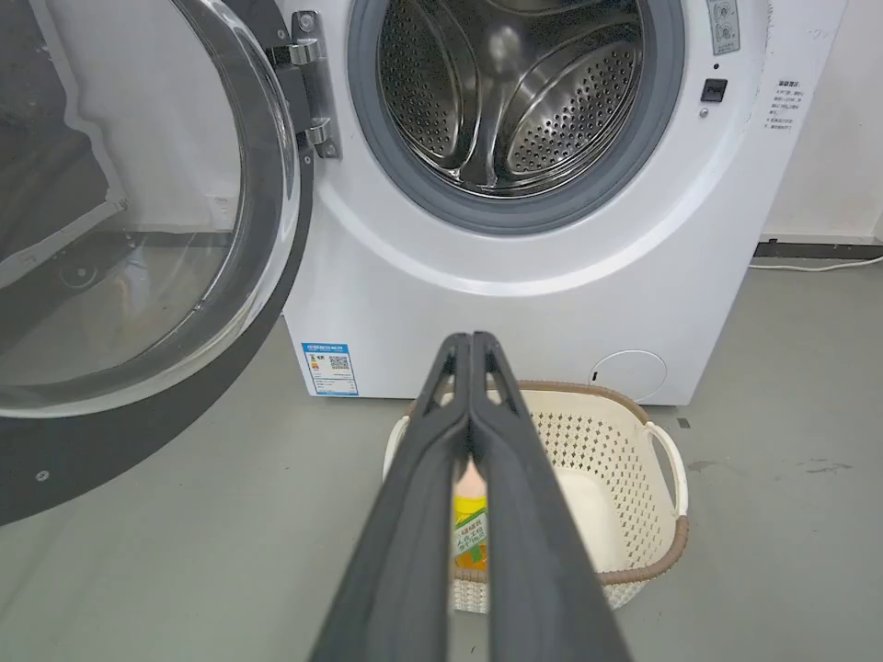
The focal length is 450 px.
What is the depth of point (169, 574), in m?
0.533
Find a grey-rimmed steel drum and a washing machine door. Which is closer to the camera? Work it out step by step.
Grey-rimmed steel drum: pixel (510, 92), depth ≈ 79.2 cm
Washing machine door: pixel (35, 468), depth ≈ 29.2 cm
Comparison: 29.2 < 79.2
Answer: washing machine door
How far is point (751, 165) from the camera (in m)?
0.475
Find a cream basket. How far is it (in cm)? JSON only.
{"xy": [662, 441], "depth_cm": 48.5}
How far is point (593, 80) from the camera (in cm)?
77.2
